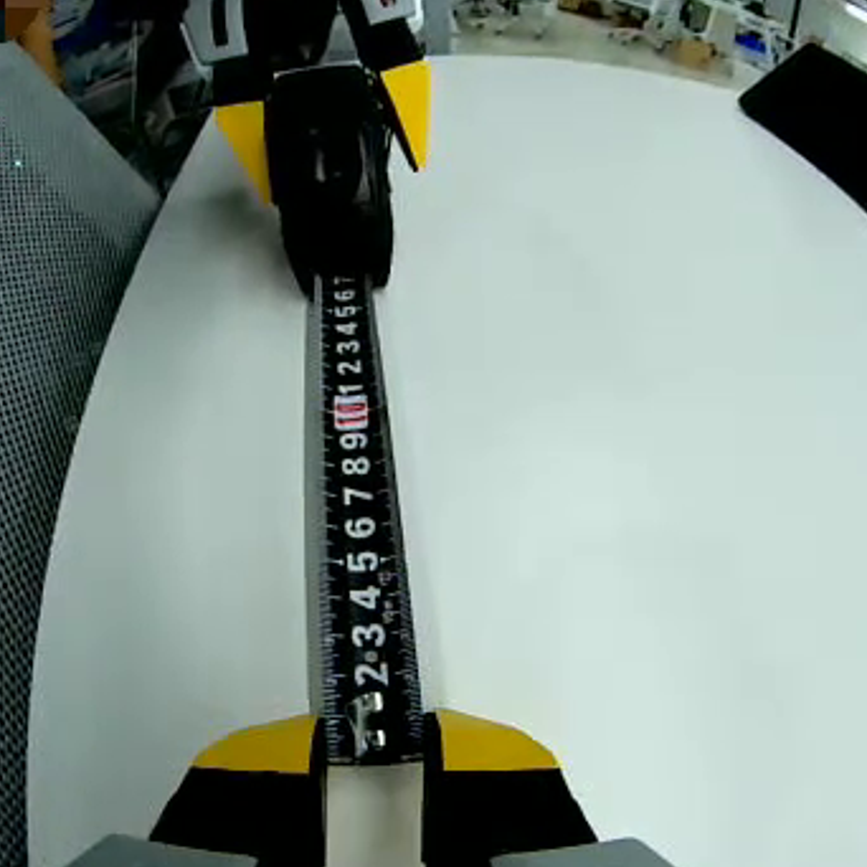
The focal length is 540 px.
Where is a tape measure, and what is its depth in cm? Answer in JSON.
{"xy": [366, 629], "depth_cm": 12.5}
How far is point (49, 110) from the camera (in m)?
0.229
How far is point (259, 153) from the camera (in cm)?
19.9
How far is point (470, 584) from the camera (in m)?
0.144
